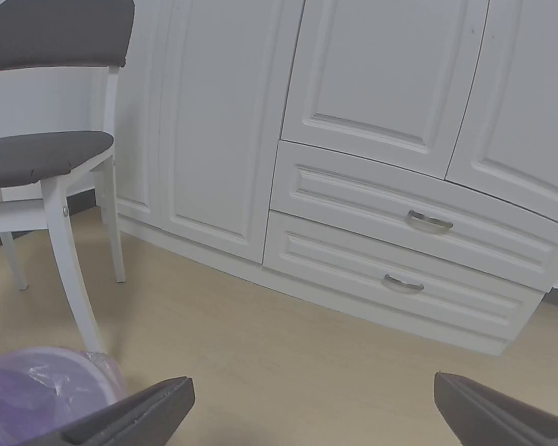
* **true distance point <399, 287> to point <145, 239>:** 90.3 centimeters
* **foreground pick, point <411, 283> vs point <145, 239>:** Point <411, 283>
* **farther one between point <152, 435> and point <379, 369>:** Point <379, 369>
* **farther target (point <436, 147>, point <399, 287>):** Point <399, 287>
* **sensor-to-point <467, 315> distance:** 57.8 centimeters
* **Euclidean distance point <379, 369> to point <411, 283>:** 23.7 centimeters
